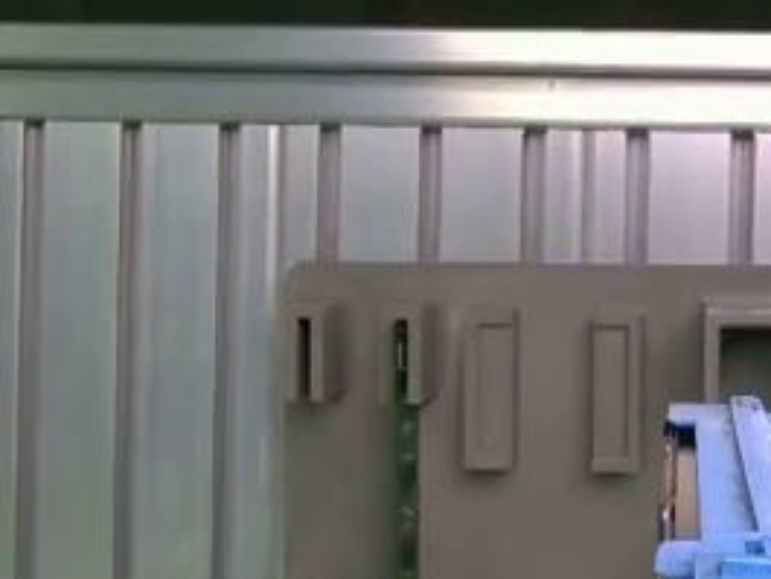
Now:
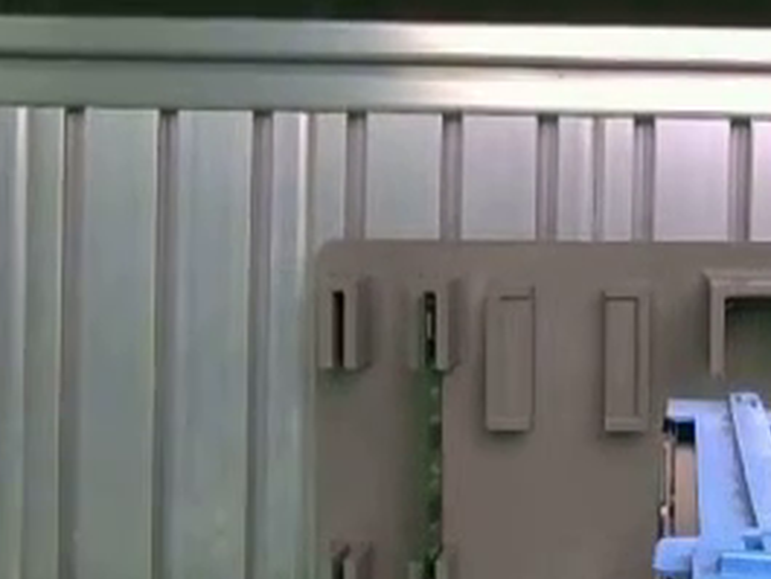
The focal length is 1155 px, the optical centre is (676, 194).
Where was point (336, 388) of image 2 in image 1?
[304, 422]
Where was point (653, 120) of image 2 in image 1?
[646, 133]
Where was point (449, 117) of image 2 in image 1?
[428, 130]
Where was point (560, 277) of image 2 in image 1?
[544, 304]
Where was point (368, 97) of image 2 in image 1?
[346, 109]
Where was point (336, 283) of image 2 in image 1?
[304, 309]
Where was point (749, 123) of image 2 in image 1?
[752, 136]
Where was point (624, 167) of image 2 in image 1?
[615, 184]
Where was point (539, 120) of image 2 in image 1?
[525, 133]
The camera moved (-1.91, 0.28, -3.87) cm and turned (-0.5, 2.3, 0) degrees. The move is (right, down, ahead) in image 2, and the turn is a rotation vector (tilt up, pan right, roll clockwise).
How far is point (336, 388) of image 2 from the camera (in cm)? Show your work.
Match in image 1: (304, 422)
Lens distortion: small
Corrected for the turn = (304, 422) rotated by (0.5, -2.3, 0) degrees = (253, 415)
Shift in x = 253 − 336 = -83 px
Pixels from centre = 253 − 676 = -423 px
Depth = (focal length × move right − pixels from centre × move ahead) ÷ shift = (1155 × (-1.91) − (-423) × (-3.87)) ÷ (-83) = (-2206.05 − 1637.01) ÷ (-83) = -3843.06 ÷ (-83) = 46.3 cm
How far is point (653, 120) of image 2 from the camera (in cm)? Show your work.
Match in image 1: (646, 133)
Lens distortion: small
Corrected for the turn = (646, 133) rotated by (0.5, -2.3, 0) degrees = (600, 123)
Shift in x = 600 − 653 = -53 px
Pixels from centre = 600 − 676 = -76 px
Depth = (focal length × move right − pixels from centre × move ahead) ÷ shift = (1155 × (-1.91) − (-76) × (-3.87)) ÷ (-53) = (-2206.05 − 294.12) ÷ (-53) = -2500.17 ÷ (-53) = 47.2 cm
